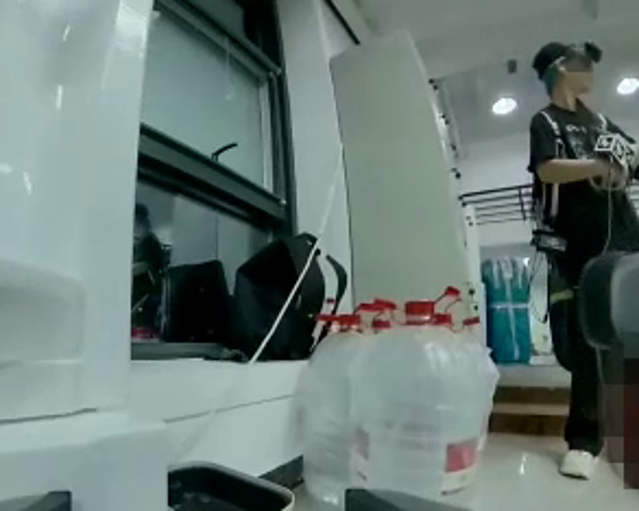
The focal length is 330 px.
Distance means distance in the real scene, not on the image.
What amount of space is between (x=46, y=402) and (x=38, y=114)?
142 mm

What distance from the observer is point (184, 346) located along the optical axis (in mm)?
912

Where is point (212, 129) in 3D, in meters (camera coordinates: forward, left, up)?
(1.277, 0.394, 0.514)

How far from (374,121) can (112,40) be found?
4.693 ft

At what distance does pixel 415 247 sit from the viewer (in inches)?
50.24

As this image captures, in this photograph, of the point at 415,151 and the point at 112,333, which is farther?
the point at 415,151

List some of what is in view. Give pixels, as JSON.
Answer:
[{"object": "person", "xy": [576, 228]}]

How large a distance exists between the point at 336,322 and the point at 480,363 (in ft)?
1.307

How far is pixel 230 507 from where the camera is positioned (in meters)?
0.448

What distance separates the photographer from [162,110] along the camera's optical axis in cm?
104.6

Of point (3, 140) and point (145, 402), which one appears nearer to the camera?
point (3, 140)

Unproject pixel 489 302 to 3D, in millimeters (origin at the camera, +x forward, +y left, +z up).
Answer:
(2790, -1423, -331)

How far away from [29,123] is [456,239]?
1.260 metres

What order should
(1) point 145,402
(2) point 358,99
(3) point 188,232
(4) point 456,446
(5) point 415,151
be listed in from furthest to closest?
(2) point 358,99 → (5) point 415,151 → (3) point 188,232 → (4) point 456,446 → (1) point 145,402

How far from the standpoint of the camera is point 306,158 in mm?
1573

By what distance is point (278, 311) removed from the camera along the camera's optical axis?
38.82 inches

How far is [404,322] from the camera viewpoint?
28.48 inches

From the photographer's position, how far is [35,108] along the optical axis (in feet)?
0.411
